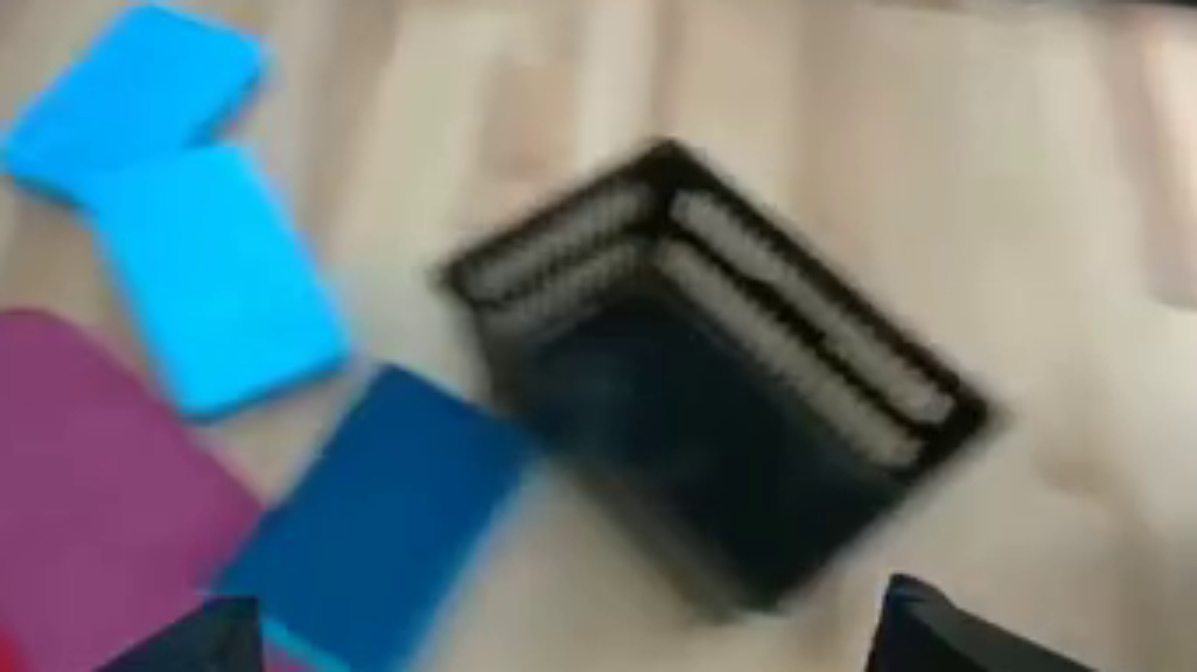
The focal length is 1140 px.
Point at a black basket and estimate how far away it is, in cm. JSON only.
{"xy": [726, 365], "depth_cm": 42.0}
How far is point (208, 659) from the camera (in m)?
0.09
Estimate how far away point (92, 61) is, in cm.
46.8
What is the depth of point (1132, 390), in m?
0.43
